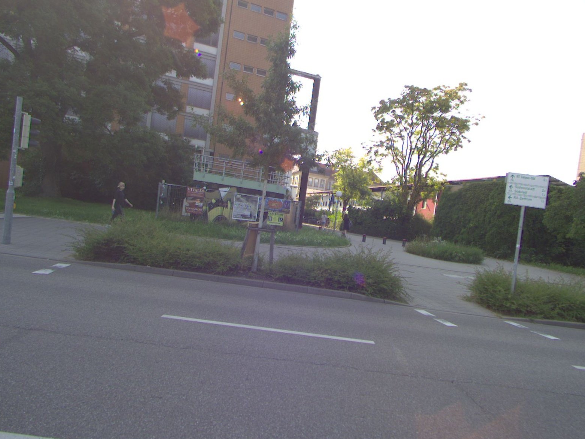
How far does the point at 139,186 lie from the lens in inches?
974

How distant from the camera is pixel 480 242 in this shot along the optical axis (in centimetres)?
2897

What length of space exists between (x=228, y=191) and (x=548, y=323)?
48.2ft

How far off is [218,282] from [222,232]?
7.83 metres

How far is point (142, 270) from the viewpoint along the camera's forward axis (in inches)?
327

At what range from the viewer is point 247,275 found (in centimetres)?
882

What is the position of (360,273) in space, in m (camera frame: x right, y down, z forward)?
(1.63, 1.24, 8.73)

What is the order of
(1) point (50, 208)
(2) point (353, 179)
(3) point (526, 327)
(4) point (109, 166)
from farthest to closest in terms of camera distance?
1. (2) point (353, 179)
2. (4) point (109, 166)
3. (1) point (50, 208)
4. (3) point (526, 327)

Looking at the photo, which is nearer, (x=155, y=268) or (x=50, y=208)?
(x=155, y=268)

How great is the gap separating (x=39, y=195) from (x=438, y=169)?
123ft

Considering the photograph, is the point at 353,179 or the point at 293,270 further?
the point at 353,179

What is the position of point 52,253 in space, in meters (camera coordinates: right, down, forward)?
(-5.75, 0.78, 9.11)

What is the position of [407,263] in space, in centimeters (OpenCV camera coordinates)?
(501, 185, 1586)

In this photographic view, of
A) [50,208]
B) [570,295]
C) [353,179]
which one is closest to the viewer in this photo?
[570,295]

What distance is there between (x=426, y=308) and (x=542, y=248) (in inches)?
929

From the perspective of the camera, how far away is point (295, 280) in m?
9.00

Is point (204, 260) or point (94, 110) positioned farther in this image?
point (94, 110)

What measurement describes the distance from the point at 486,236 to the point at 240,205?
19.8 meters

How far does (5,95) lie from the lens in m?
15.9

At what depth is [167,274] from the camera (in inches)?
325

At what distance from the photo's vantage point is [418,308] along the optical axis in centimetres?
816

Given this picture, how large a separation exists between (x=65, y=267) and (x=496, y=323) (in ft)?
30.4

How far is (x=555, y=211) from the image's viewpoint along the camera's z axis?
2046 centimetres
